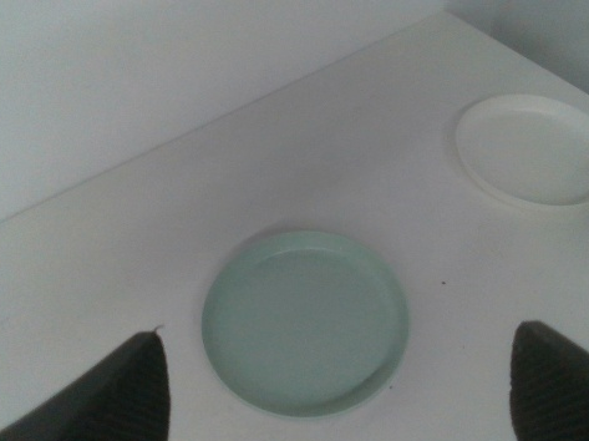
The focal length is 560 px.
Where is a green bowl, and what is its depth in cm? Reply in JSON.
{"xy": [304, 320], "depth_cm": 53.5}
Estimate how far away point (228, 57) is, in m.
0.691
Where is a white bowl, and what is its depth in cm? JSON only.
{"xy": [536, 151], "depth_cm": 68.2}
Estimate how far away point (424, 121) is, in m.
0.738
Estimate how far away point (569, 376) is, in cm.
9.4
